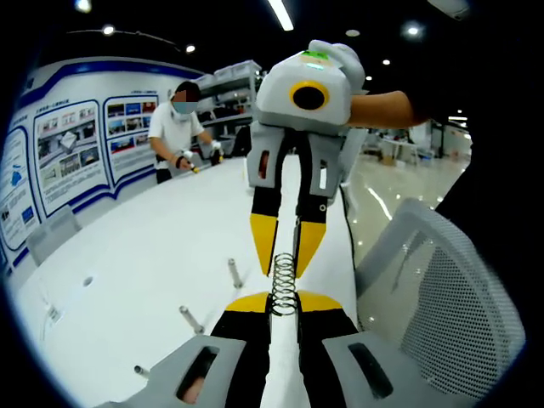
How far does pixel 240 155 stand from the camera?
218.2 cm

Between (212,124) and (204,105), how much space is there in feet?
3.844

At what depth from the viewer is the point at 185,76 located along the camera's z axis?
224.7 cm

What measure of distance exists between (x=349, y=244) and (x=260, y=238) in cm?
30.1

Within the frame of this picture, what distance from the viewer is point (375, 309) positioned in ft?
0.738

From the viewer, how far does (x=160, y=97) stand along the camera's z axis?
74.69 inches

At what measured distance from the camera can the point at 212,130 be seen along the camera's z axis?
10.191 ft

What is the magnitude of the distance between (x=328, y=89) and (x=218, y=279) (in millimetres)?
329

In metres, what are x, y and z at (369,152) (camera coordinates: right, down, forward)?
(2.838, -1.720, 4.858)

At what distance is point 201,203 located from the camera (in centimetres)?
66.1

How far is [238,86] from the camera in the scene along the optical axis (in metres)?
2.153

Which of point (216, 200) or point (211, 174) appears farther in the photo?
point (211, 174)

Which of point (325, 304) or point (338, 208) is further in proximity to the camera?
point (338, 208)

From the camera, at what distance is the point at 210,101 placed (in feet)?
9.684

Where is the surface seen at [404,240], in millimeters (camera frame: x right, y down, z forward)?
(186, 48, 213)

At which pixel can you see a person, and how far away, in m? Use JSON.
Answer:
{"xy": [174, 127], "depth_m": 1.154}

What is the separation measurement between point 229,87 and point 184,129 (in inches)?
56.94

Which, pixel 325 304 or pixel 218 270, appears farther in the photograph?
pixel 218 270
